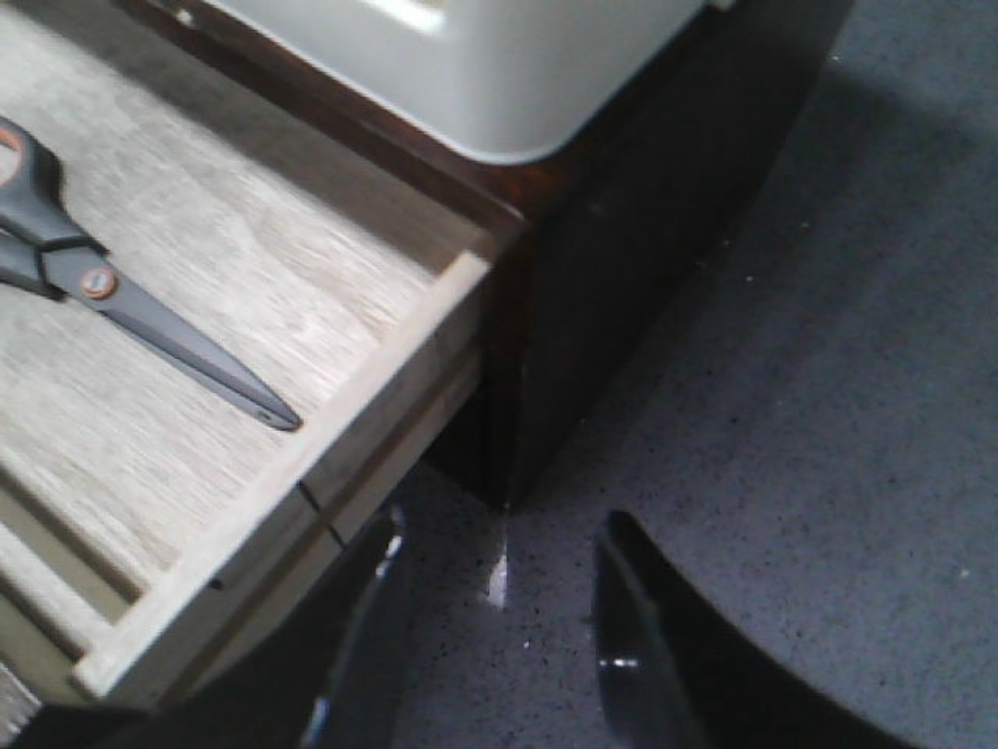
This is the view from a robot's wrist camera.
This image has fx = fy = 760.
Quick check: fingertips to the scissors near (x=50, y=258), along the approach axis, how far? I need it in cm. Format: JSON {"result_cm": 14.8}
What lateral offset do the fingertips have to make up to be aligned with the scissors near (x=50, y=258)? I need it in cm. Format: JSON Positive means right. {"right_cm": -14.5}
